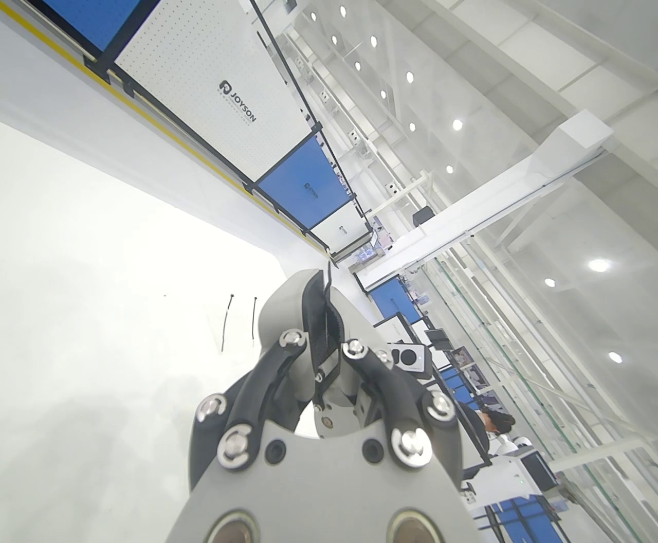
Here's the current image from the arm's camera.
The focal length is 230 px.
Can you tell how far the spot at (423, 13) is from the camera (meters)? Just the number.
3.586

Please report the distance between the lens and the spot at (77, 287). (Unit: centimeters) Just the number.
24.7

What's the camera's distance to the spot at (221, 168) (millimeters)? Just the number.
1945

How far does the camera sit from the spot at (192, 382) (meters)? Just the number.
0.301

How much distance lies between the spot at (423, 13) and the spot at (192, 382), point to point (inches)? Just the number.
222.9

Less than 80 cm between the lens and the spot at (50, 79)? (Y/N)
N

